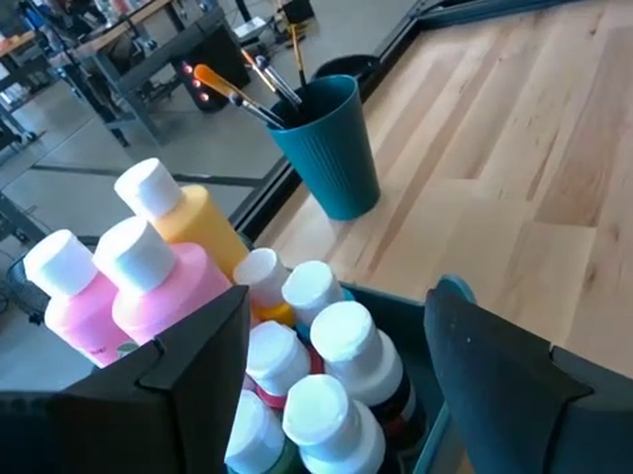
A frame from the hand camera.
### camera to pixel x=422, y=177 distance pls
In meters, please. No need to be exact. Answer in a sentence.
Along the camera's viewing axis, pixel x=422, y=177 is 0.39 m out.

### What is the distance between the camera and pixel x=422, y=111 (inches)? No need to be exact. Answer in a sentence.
Pixel x=422, y=111 is at a depth of 19 in.

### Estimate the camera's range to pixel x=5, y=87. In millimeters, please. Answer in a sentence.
In this image, the depth of pixel x=5, y=87 is roughly 4919 mm.

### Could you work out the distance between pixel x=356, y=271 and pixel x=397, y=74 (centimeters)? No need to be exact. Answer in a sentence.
The direct distance between pixel x=356, y=271 and pixel x=397, y=74 works out to 34 cm.

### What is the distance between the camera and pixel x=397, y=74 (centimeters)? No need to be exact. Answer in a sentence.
Pixel x=397, y=74 is at a depth of 57 cm.

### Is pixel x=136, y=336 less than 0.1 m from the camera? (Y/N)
N

